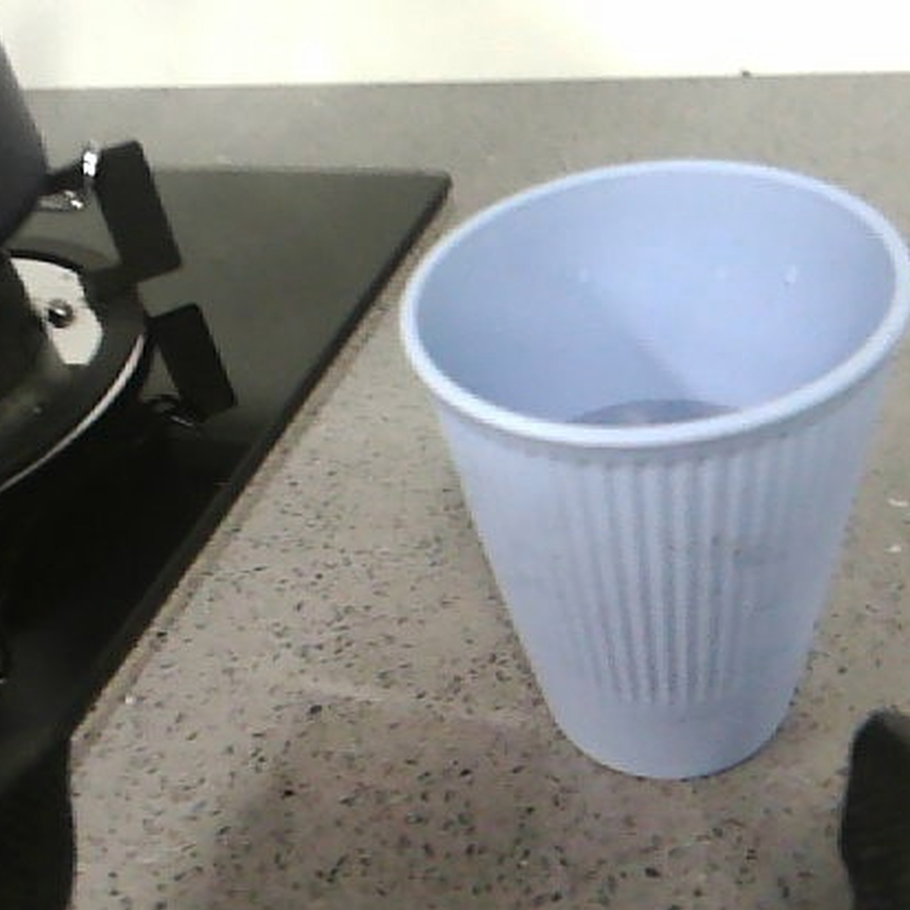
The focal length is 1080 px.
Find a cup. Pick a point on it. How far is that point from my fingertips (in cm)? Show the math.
Where the fingertips would meet: pixel (475, 798), depth ≈ 11.7 cm
Cup: pixel (648, 342), depth ≈ 22.0 cm
Ahead = object depth - fingertip depth = 22.0 - 11.7 = 10.3 cm
Right of the fingertips ≈ 3.6 cm
Down from the fingertips ≈ -6.5 cm
Distance = √(ahead² + right² + down²) = √(10.3² + 3.6² + (-6.5)²) = 12.7 cm
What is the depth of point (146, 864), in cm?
23.3
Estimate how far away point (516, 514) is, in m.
0.173
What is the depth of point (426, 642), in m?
0.267
